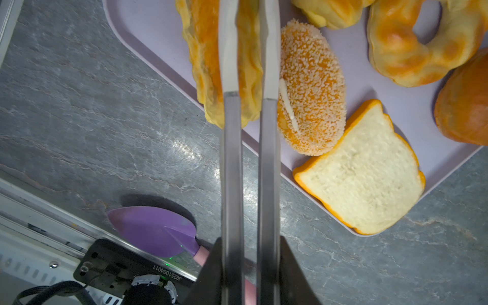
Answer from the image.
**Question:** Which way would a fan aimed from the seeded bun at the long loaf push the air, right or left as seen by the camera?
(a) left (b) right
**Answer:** a

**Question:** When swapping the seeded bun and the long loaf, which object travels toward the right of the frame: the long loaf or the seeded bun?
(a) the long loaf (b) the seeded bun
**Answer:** a

